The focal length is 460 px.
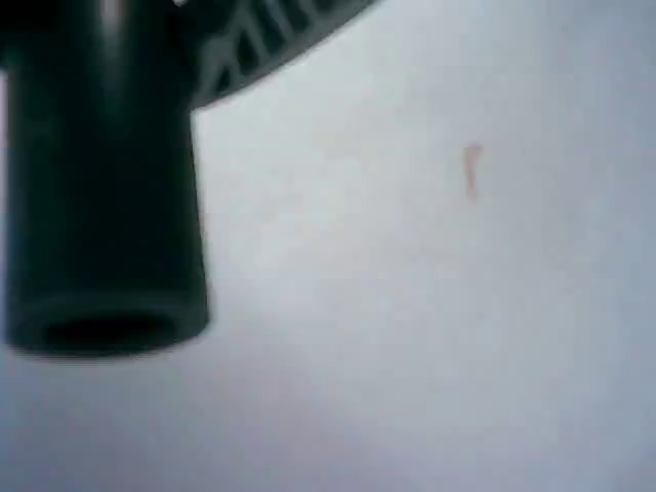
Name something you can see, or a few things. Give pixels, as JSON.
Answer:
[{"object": "dark sleeve", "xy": [103, 204]}]

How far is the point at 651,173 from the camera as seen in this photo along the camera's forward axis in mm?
148
